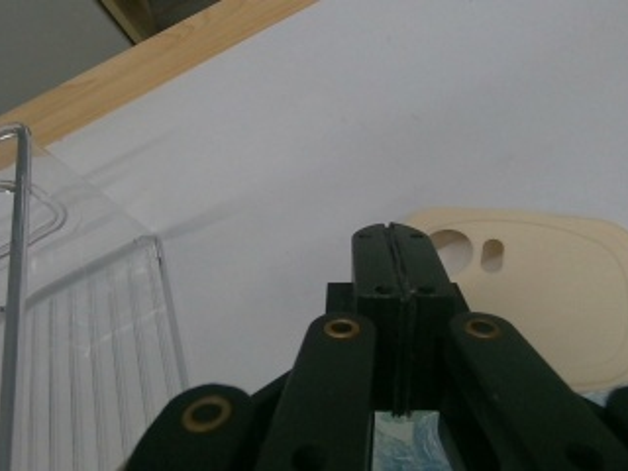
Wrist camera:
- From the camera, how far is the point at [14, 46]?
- About 113 cm
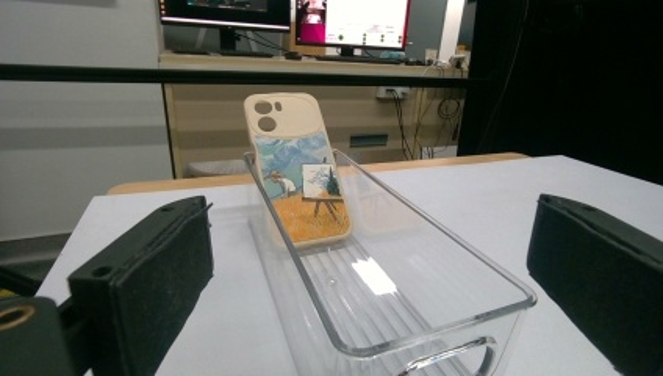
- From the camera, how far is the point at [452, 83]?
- About 140 cm
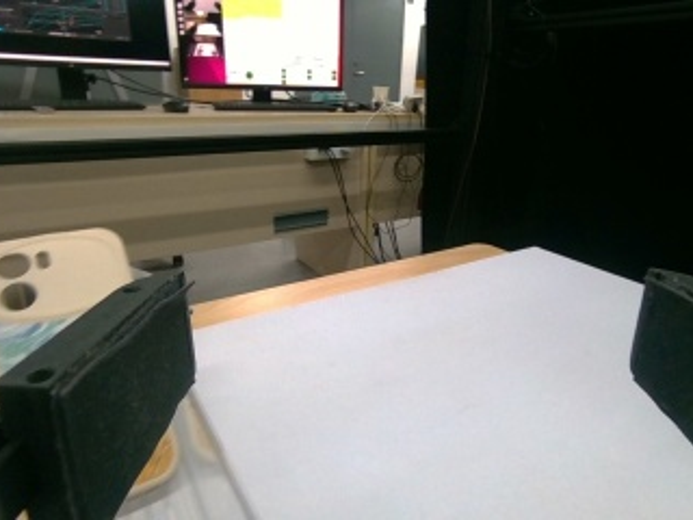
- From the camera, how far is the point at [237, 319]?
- About 47 cm
